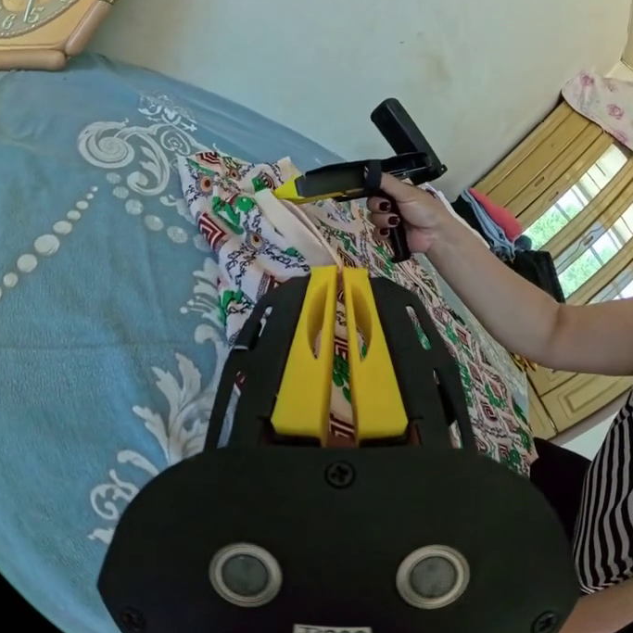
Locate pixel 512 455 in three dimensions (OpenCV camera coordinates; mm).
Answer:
(336, 264, 348)

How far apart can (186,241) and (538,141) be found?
6.632 feet

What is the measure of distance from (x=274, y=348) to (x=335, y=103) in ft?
2.633

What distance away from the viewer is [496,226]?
3.465 feet

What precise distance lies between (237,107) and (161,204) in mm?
459

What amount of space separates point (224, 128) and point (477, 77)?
1.001 m

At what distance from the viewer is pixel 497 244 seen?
105.6 centimetres

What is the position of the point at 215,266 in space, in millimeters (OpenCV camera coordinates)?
(-92, -43, 224)

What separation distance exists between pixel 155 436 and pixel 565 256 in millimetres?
2014

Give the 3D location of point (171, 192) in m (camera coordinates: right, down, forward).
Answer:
(-0.155, -0.123, 0.229)

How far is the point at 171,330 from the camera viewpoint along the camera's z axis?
0.170 metres

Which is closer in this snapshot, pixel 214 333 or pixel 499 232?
pixel 214 333

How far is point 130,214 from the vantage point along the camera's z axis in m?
0.184

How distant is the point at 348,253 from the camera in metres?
0.409

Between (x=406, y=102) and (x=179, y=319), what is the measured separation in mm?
955

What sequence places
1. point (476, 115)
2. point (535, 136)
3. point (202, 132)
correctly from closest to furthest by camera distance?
point (202, 132) → point (476, 115) → point (535, 136)

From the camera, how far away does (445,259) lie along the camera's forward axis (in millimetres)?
285

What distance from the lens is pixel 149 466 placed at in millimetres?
118

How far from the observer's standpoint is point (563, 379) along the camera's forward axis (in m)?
1.310

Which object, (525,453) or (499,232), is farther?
(499,232)

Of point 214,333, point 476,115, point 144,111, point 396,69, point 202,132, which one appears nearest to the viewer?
point 214,333

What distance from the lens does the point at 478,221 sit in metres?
1.106

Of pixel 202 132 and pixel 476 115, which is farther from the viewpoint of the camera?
pixel 476 115
